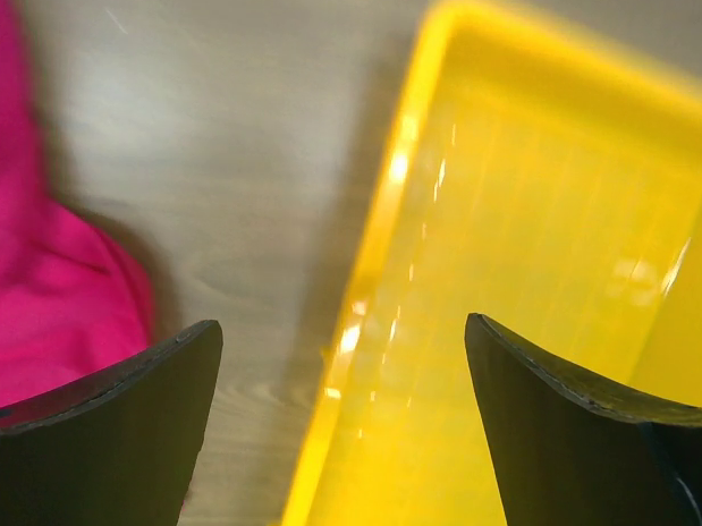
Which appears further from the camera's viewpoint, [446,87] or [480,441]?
[480,441]

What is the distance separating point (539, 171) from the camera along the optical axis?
0.27m

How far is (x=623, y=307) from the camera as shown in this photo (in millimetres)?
306

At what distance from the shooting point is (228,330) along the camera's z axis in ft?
0.86

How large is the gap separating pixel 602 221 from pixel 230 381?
0.840ft

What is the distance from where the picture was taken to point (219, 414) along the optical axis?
27.2 centimetres

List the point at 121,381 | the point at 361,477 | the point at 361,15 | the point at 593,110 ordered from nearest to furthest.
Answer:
1. the point at 121,381
2. the point at 361,15
3. the point at 593,110
4. the point at 361,477

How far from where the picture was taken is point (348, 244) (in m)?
0.26

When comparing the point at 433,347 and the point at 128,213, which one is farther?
the point at 433,347

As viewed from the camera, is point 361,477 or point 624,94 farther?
point 361,477

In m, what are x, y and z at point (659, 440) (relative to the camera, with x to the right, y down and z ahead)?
(0.038, 0.022, 0.054)

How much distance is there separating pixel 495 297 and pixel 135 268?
0.695 feet

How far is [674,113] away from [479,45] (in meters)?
0.12

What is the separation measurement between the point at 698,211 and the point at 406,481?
0.27 meters

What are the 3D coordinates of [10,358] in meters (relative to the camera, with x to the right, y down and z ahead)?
(-0.174, 0.049, 0.228)

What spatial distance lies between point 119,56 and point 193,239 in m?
0.10

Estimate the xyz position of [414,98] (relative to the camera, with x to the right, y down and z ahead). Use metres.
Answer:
(0.029, -0.076, 0.207)

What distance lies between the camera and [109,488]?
83 mm

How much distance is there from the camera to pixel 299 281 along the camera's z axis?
262 millimetres

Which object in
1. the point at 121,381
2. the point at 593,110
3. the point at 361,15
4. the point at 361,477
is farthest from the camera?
the point at 361,477

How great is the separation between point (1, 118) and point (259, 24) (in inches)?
4.89

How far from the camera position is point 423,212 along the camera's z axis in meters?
0.27

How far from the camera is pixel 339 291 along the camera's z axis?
26.8 centimetres
